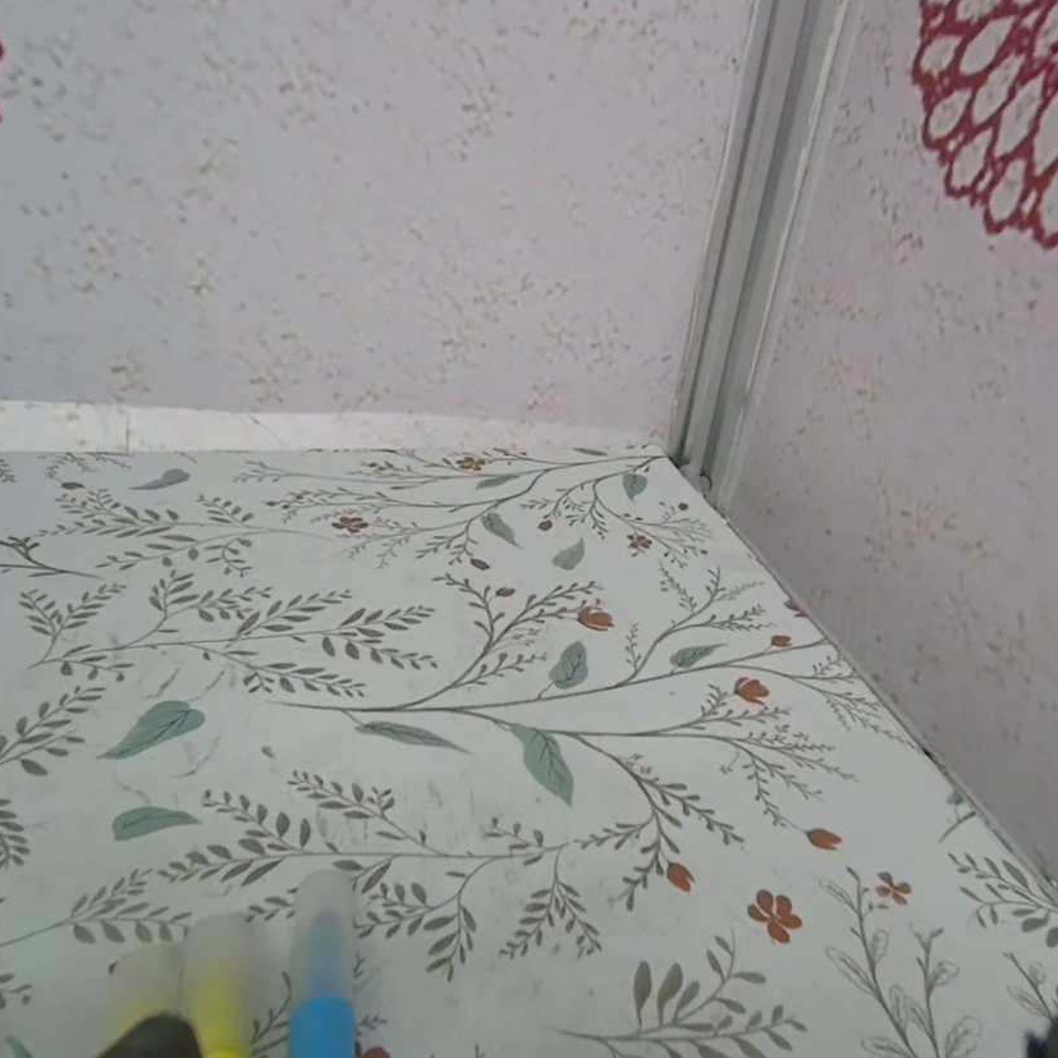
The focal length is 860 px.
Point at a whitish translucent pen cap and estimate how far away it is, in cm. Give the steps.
Pixel: (223, 963)
Edge pixels: (220, 915), (220, 1052)
Size in pixels = 1052 - 915 = 137 px
Actual size ≈ 3.3 cm
Depth = focal length × actual size / size in pixels = 860 × 3.3 / 137 = 20.7 cm
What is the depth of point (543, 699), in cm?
33.3
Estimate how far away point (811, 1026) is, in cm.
24.0
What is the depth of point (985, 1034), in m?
0.25
